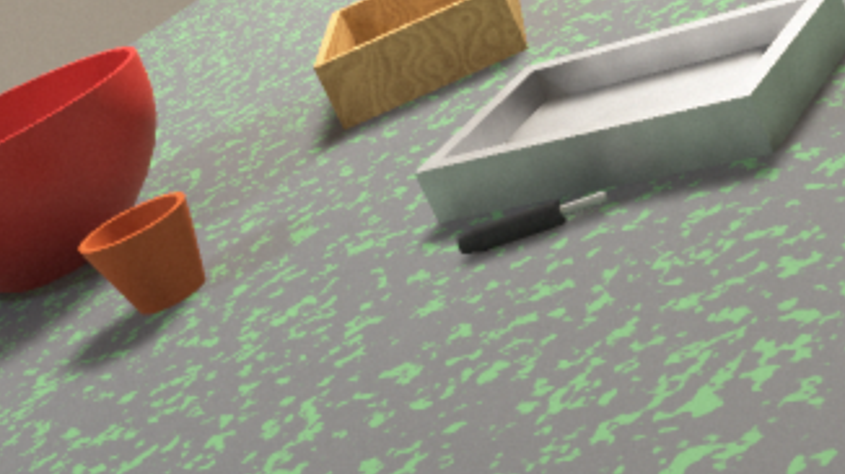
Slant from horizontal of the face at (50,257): 40°
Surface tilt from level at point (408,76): 90°
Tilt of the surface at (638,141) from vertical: 0°
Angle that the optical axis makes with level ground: 18°
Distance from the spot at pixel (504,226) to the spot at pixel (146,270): 18.4 cm
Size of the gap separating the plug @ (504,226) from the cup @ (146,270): 15.5 cm
